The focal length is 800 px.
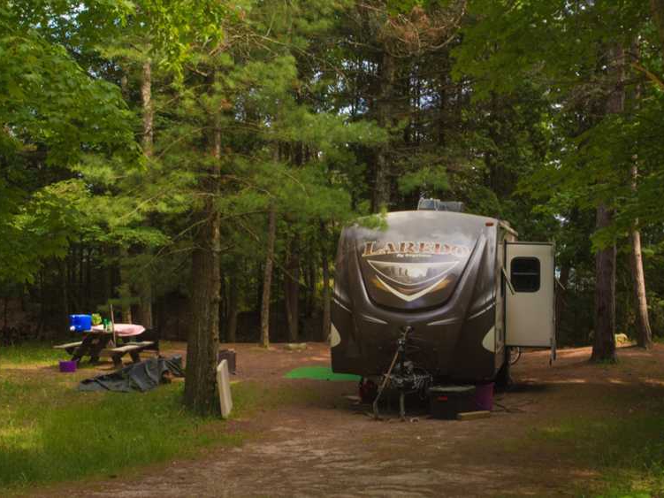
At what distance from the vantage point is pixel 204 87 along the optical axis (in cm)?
1162

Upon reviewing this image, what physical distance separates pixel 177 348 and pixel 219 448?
48.9 feet

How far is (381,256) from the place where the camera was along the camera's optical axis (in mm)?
12363

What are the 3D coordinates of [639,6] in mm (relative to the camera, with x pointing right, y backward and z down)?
(2771, -7261, -2183)

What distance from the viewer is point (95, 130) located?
7.94 metres

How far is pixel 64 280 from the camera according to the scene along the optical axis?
106ft

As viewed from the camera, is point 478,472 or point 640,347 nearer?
point 478,472

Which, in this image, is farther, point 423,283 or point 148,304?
point 148,304

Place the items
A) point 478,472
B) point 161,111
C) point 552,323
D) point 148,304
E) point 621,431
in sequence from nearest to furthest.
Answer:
point 478,472 → point 621,431 → point 161,111 → point 552,323 → point 148,304

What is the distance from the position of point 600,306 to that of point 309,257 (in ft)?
59.6

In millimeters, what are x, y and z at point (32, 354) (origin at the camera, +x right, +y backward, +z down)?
(-8289, -21804, 2910)

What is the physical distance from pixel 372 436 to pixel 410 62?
1768 cm

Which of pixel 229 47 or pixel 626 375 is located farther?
pixel 626 375

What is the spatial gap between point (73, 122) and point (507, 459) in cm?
580

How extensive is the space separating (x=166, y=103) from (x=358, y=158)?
16.6m

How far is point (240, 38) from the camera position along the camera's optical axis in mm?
11670

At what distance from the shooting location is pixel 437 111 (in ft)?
84.3

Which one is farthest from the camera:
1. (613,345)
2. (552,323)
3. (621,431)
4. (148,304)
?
(148,304)

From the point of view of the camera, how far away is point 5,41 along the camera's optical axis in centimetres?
662

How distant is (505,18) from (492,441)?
502 cm

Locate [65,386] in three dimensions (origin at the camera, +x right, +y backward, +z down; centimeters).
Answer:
(-492, -1460, 255)

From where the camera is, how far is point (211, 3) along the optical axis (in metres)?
9.65

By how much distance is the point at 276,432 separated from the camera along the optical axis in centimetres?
1056
